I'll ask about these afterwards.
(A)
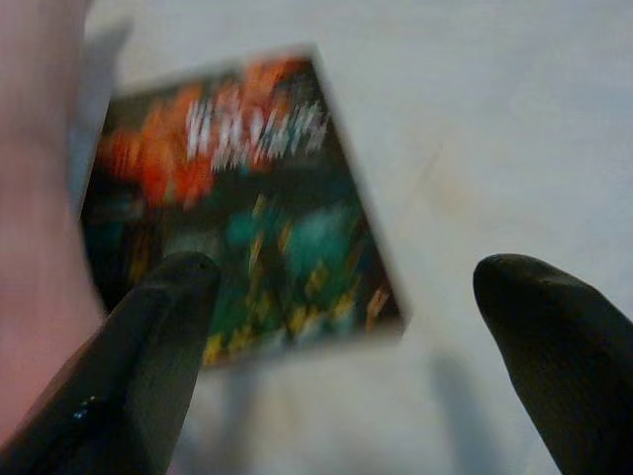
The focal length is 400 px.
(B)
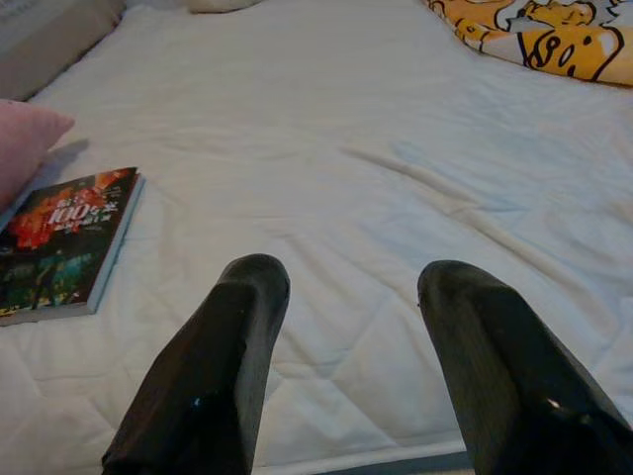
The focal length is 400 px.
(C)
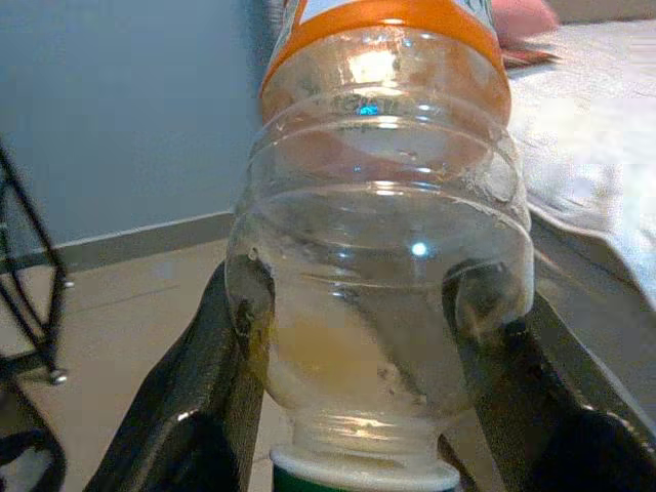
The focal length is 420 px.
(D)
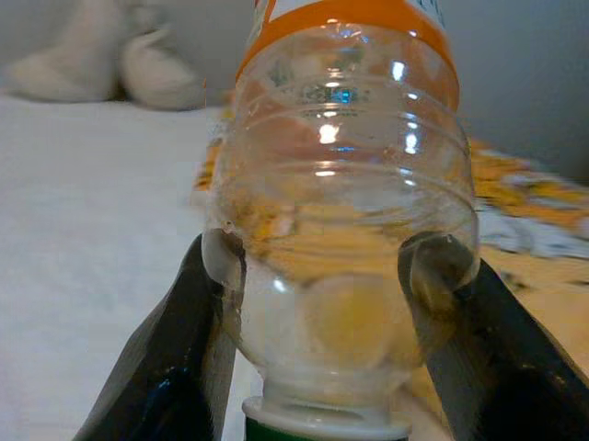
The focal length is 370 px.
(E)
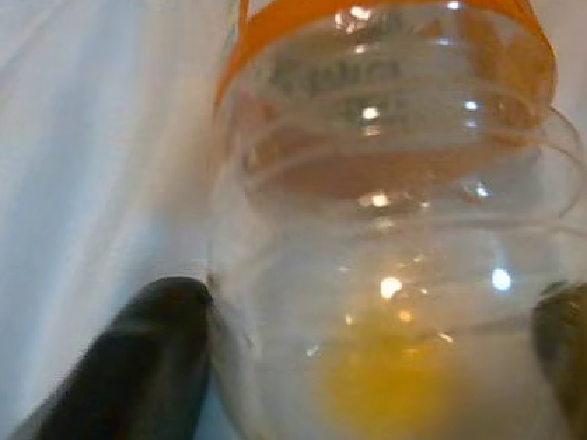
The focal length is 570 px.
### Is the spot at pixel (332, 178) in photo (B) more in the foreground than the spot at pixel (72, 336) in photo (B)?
No.

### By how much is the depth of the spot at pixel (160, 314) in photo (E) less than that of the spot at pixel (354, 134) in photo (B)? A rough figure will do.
0.42 m.

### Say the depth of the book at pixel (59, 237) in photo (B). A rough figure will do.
0.41 m.

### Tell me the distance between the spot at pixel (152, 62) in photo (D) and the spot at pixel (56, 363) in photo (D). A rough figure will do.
0.87 m.

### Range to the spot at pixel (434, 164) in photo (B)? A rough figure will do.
0.43 m.

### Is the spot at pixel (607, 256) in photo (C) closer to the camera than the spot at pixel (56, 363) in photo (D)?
No.

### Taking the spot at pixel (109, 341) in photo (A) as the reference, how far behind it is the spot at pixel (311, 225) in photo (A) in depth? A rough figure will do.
0.12 m.

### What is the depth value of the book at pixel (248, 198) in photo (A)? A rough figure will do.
0.20 m.

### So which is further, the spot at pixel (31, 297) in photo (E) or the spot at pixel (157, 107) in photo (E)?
The spot at pixel (157, 107) in photo (E).

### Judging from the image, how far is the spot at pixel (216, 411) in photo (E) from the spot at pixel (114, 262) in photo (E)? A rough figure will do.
0.03 m.

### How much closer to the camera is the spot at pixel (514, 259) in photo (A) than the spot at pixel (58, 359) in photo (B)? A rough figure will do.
0.23 m.

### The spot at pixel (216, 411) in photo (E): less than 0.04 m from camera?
No.

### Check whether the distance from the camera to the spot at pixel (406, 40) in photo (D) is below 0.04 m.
No.

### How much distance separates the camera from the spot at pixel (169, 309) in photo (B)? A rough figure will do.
0.34 m.

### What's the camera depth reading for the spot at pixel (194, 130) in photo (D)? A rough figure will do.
0.80 m.

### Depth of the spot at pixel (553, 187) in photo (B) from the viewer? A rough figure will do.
0.38 m.

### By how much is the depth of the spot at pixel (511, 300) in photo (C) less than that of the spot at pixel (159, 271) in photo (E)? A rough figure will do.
0.03 m.

